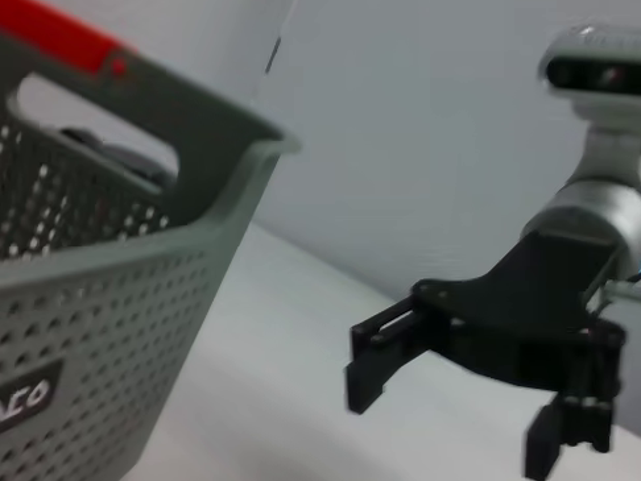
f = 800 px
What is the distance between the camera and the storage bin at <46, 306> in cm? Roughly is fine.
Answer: It's about 25 centimeters away.
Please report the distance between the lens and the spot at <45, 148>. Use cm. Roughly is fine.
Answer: About 46 centimeters from the camera.
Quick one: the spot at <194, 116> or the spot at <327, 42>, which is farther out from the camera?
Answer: I'd go with the spot at <327, 42>.
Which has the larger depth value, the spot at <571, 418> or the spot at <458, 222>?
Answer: The spot at <458, 222> is farther.
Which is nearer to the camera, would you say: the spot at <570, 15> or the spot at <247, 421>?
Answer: The spot at <247, 421> is closest.
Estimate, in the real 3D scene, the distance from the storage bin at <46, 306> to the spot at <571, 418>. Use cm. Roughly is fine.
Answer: About 22 centimeters, straight-line.
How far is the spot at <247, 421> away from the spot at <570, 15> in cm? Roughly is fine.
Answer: 54 centimeters
